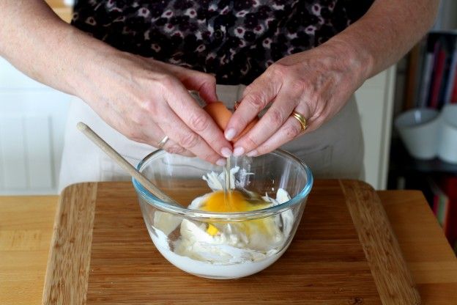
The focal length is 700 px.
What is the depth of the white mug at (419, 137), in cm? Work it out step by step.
Edge pixels: (419, 108), (419, 159)
Actual span ≈ 15.6 cm
Span in pixels = 159 − 108 = 51 px
Distance from the camera = focal length × actual span / span in pixels = 700 × 15.6 / 51 = 214.1 cm
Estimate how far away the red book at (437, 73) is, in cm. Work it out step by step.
Edge pixels: (443, 47), (431, 108)
Actual span ≈ 18.5 cm
Span in pixels = √((443 − 431)² + (108 − 47)²) = 62 px
Distance from the camera = focal length × actual span / span in pixels = 700 × 18.5 / 62 = 208.9 cm
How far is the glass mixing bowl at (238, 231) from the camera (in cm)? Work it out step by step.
Edge pixels: (132, 183), (313, 183)
Actual span ≈ 22.5 cm
Span in pixels = 313 − 132 = 181 px
Distance from the camera = focal length × actual span / span in pixels = 700 × 22.5 / 181 = 87.0 cm
